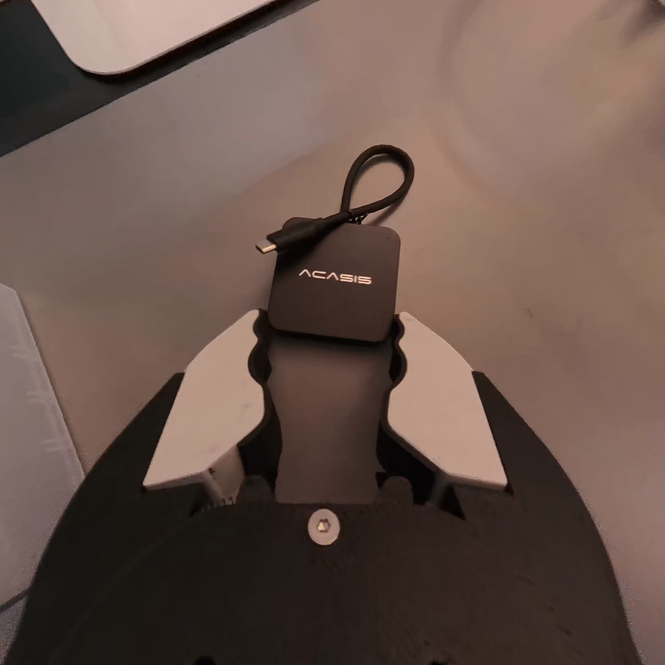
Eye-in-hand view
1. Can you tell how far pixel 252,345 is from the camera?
I'd estimate 102 mm.
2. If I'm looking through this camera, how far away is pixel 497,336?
Maybe 145 mm.
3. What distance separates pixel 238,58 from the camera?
Roughly 180 mm from the viewpoint.
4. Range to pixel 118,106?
172 mm, roughly.
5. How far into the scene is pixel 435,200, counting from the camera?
Close to 161 mm.
